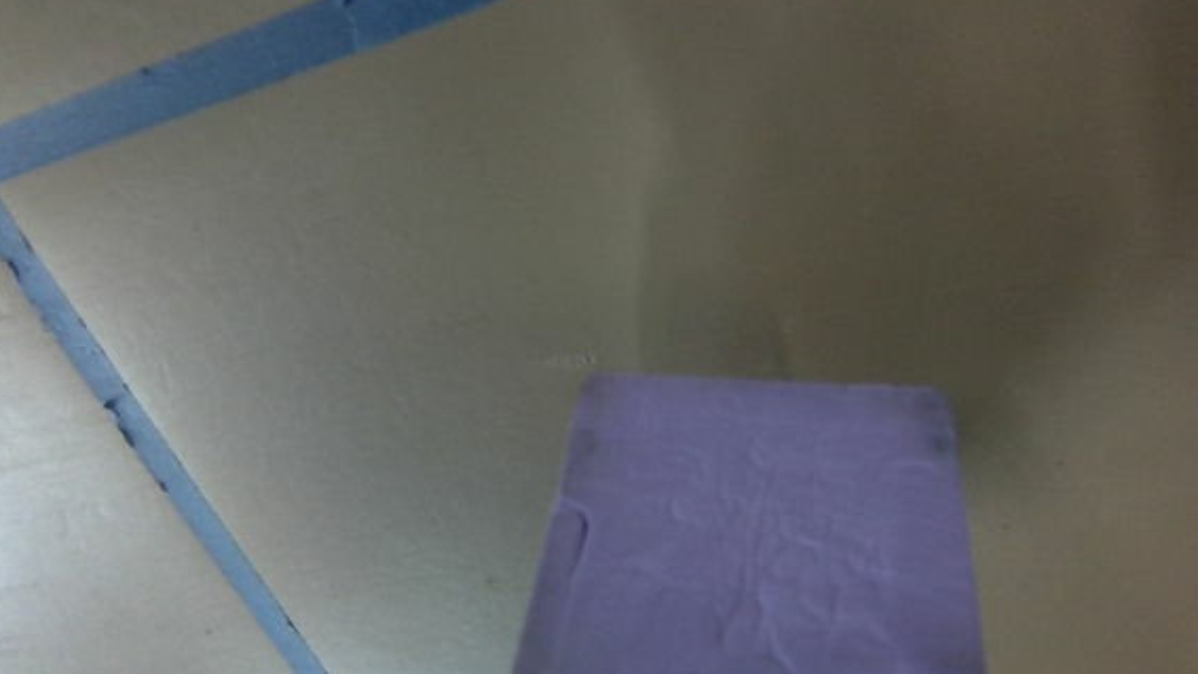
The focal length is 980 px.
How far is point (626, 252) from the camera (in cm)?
18.0
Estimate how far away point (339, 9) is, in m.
0.165
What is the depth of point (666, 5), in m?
0.156
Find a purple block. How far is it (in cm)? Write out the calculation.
Position in the image: (757, 558)
Edges: (545, 548), (971, 564)
Size in the image = sqrt((971 - 545)^2 + (564 - 548)^2) = 426 px
Physical size ≈ 5.8 cm
Depth = focal length * physical size / size in the image = 980 * 5.8 / 426 = 13.3 cm
